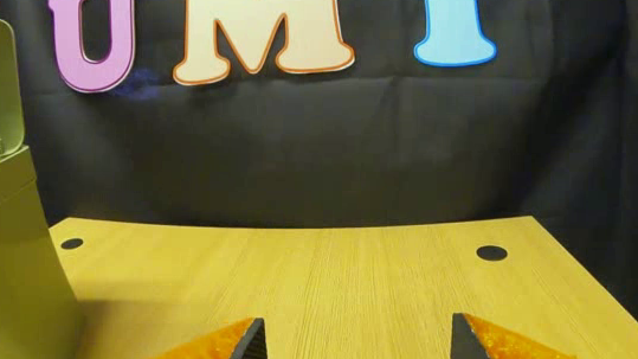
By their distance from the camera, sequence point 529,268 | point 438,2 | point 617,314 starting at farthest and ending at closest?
point 438,2 > point 529,268 > point 617,314

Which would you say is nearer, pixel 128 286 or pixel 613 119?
pixel 128 286

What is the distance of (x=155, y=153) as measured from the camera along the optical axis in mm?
760

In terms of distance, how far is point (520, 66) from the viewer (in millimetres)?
638

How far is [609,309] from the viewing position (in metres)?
0.380

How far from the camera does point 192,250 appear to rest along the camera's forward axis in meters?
0.662

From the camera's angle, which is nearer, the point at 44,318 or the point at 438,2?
the point at 44,318

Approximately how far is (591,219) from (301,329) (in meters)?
0.705

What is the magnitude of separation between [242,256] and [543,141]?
63.0cm

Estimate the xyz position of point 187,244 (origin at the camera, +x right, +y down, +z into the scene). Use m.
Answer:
(-0.246, 0.136, 0.691)

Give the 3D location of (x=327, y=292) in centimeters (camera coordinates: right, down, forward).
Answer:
(1.0, 17.6, 52.1)

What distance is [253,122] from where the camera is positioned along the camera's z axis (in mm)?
713

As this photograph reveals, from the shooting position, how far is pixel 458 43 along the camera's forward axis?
63.7 cm

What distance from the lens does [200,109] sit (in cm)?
71.6

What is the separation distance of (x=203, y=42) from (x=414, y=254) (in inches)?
22.66

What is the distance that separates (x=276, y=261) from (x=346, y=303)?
16.9 centimetres

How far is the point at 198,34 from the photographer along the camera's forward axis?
0.671 metres
